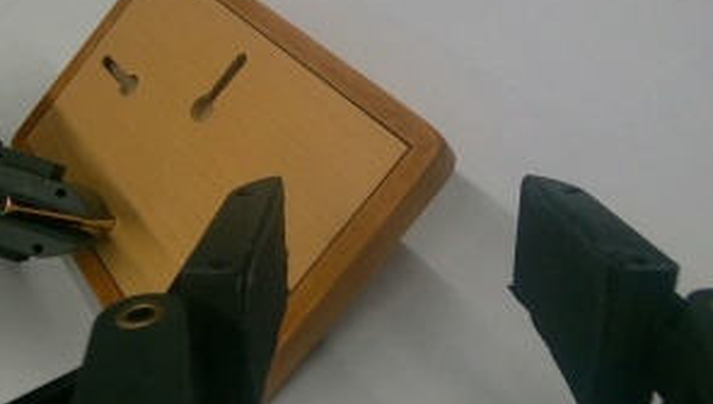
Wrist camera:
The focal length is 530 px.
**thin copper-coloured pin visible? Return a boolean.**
True

